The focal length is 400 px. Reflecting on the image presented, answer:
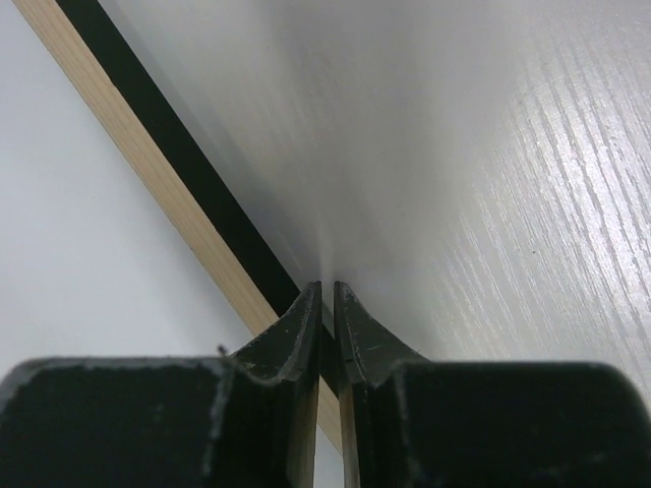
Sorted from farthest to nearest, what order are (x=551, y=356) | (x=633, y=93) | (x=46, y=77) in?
1. (x=46, y=77)
2. (x=551, y=356)
3. (x=633, y=93)

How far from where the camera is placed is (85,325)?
0.223 meters

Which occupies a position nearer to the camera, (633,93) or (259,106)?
(633,93)

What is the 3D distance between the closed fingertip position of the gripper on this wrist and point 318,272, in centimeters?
1.0

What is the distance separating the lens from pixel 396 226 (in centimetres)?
14.5

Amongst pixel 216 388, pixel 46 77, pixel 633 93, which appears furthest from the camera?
pixel 46 77

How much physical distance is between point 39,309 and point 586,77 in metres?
0.289

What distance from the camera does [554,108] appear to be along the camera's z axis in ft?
0.392

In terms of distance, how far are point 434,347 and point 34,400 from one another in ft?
0.464

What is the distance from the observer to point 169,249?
18.3 cm

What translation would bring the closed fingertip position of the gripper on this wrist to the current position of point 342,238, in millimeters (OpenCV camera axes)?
(5, -17, 4)

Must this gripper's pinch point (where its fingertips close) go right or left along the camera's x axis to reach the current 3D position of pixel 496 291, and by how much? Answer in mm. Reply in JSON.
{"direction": "right", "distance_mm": 60}

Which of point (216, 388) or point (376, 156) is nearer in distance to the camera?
point (216, 388)

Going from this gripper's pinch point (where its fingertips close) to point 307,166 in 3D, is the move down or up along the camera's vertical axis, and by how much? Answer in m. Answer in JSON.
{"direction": "up", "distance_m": 0.044}

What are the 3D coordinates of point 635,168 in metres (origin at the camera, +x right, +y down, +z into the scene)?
(0.090, -0.020, 0.117)

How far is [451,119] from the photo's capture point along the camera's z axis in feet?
0.422

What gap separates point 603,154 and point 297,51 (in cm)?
10.3

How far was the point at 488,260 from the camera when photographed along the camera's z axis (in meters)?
0.139

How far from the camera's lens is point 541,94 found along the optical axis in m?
0.119

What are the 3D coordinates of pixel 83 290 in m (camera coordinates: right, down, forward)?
(-0.135, 0.029, 0.213)

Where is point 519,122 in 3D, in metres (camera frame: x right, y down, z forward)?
(0.058, -0.035, 0.123)

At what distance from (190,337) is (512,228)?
15.5cm

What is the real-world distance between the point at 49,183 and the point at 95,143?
0.041 m

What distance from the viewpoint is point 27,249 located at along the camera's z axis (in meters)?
0.219

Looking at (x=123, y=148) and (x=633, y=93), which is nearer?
(x=633, y=93)

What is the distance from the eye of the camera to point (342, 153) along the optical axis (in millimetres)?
144

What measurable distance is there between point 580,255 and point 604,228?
1.1 cm
